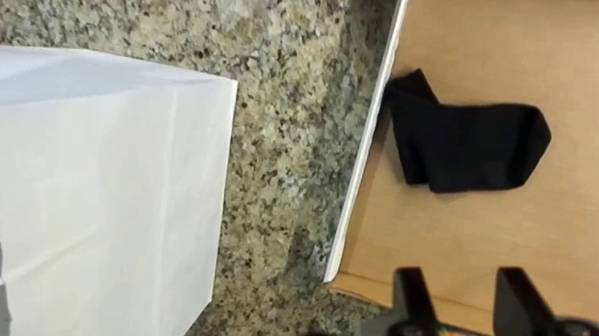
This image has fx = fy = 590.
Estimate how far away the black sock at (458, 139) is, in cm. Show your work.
Physical span ≈ 8.5 cm
Endpoints: (442, 193), (470, 105)
Span in pixels = √((470 - 442)² + (193 - 105)²) = 92 px
Depth = focal length × physical span / span in pixels = 590 × 8.5 / 92 = 54.5 cm
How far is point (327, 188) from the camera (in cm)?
57.8
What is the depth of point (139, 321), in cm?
41.4
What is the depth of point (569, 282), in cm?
59.1
